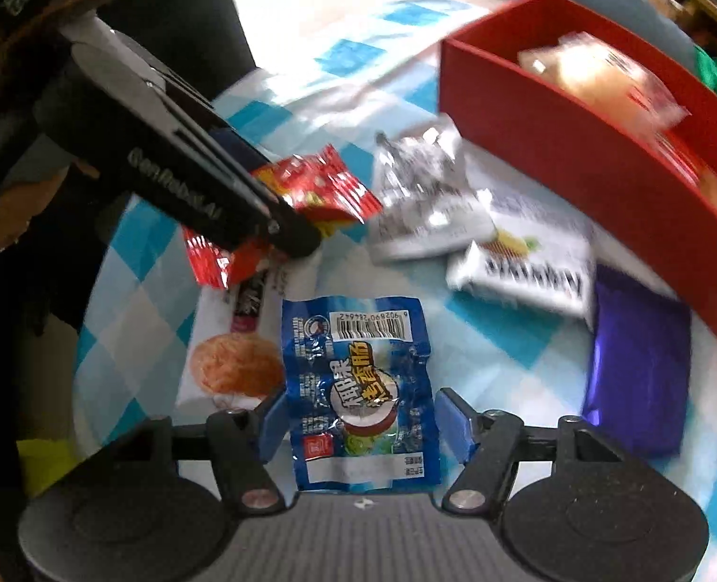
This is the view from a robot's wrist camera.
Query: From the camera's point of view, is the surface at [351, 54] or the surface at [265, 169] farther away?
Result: the surface at [351, 54]
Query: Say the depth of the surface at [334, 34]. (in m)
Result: 0.283 m
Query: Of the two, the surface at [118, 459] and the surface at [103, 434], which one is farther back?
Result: the surface at [103, 434]
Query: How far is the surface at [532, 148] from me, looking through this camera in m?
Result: 0.175 m
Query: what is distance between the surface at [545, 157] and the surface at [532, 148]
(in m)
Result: 0.009 m
